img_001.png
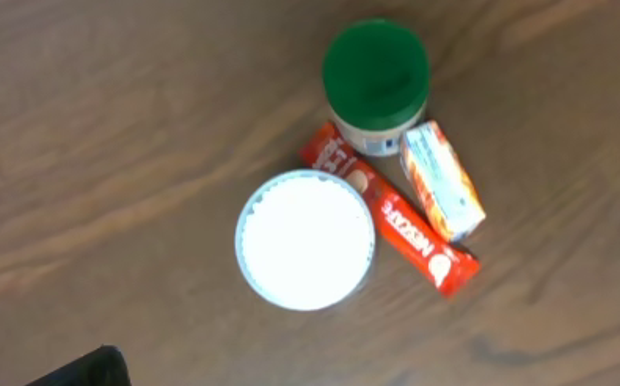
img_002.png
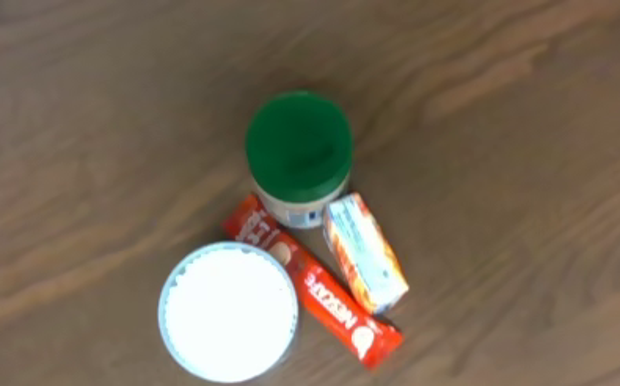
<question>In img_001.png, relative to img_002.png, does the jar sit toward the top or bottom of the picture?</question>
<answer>top</answer>
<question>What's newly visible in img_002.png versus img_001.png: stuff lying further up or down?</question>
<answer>up</answer>
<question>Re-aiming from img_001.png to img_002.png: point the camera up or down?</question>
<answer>up</answer>
